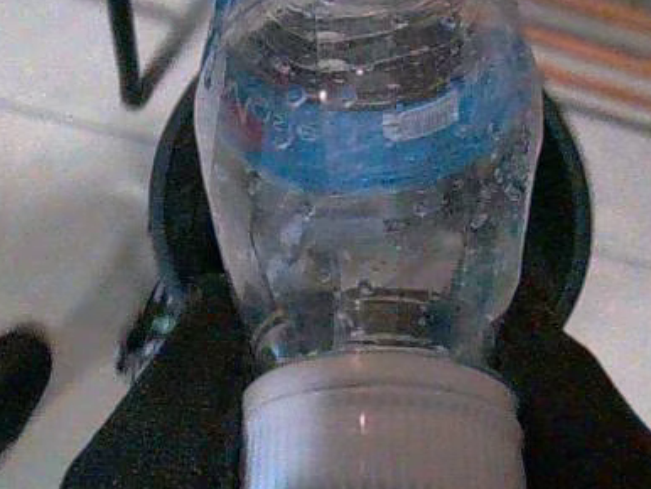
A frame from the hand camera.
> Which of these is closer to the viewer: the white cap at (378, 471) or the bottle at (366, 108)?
The white cap.
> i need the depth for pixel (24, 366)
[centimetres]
57.6 cm.
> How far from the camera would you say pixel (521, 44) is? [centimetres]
9.3 cm.
